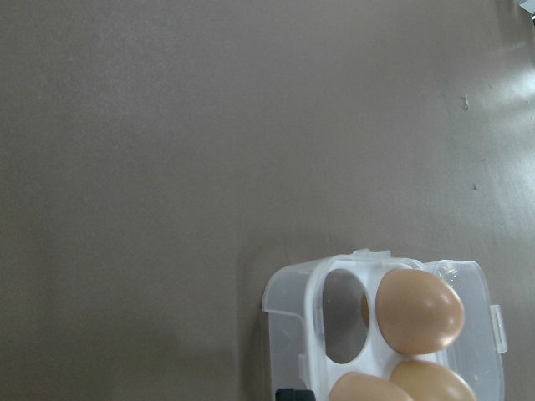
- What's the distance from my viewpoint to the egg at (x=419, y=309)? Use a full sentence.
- Looking through the camera, the egg at (x=419, y=309) is about 18 centimetres away.
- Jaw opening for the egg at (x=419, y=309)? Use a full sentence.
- A gripper closing on the egg at (x=419, y=309) needs an opening of about 4 centimetres.
